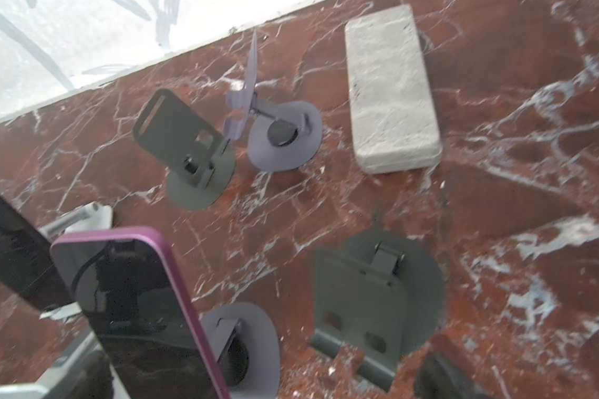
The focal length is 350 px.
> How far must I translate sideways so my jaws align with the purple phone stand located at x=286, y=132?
The side offset from the fingertips to the purple phone stand located at x=286, y=132 works out to 2.2cm right.
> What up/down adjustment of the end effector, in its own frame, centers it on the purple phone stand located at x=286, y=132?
For the arm to point straight at the purple phone stand located at x=286, y=132, its up/down shift in gripper coordinates is 4.8cm down.
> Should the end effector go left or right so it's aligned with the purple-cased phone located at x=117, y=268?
For alignment with the purple-cased phone, the direction of travel is left.
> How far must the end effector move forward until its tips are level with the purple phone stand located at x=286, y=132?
The forward distance from the fingertips along the gripper's axis to the purple phone stand located at x=286, y=132 is 28.1cm.
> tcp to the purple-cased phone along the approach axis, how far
Projected onto the approach axis, the distance from the fingertips to the purple-cased phone comes to 7.3cm.
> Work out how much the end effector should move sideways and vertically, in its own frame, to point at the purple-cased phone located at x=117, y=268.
To center the purple-cased phone located at x=117, y=268 on the tool axis, the gripper moves 7.3cm left and 3.4cm down.
